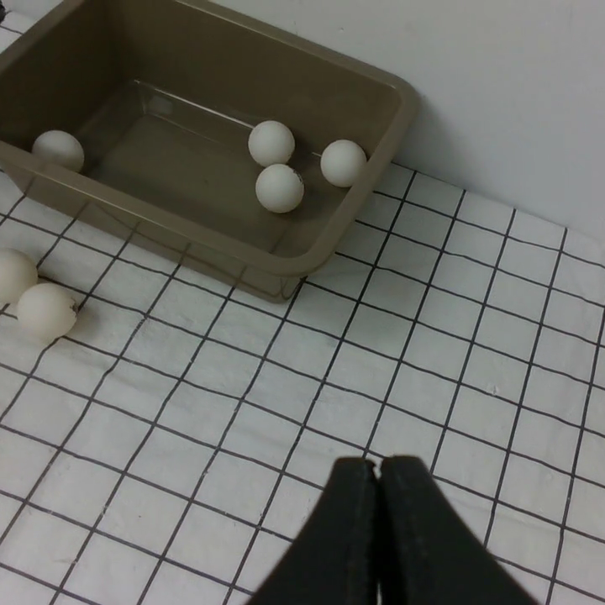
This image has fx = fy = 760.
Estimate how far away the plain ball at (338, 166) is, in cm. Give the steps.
Physical size ≈ 4.0 cm
Opposite edges: (329, 182), (353, 142)
Size in pixels = √((353 - 329)² + (182 - 142)²) = 47 px
Depth = focal length · physical size / size in pixels = 760 · 4.0 / 47 = 64.7 cm
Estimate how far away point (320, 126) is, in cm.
68.4
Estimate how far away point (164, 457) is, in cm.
52.2
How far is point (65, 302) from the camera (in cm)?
55.3
